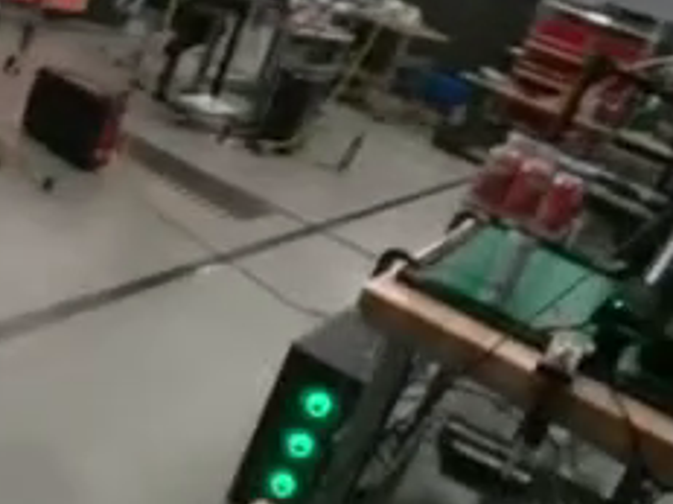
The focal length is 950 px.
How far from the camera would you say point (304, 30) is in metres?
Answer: 5.70
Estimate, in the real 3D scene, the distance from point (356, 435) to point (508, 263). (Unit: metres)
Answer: 0.46
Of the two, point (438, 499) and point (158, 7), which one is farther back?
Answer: point (158, 7)
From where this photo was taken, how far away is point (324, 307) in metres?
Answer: 3.94
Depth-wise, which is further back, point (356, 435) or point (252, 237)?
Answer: point (252, 237)
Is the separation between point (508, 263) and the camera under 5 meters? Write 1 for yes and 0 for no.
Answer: 1
